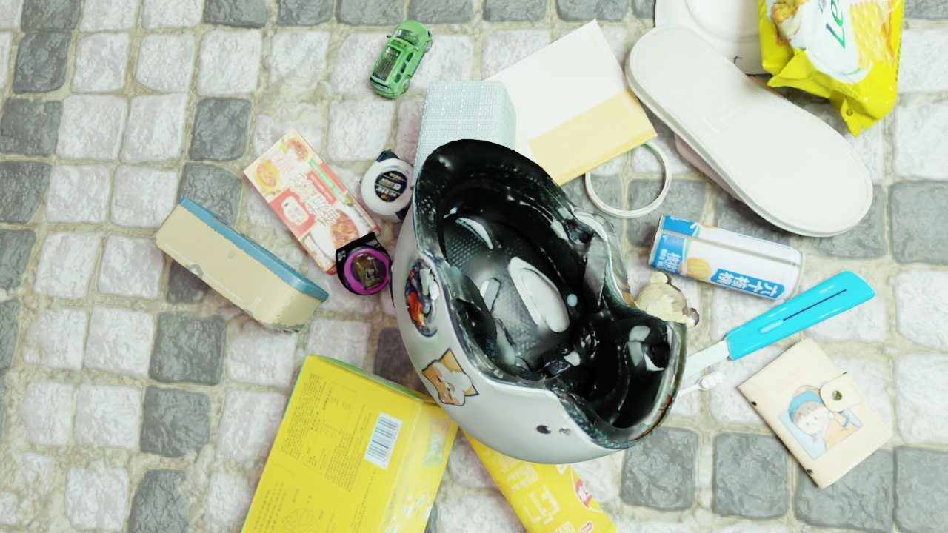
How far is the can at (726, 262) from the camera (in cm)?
64.9
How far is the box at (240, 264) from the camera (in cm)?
70.1
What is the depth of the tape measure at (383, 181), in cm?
72.2
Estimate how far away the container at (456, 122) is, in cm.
67.6
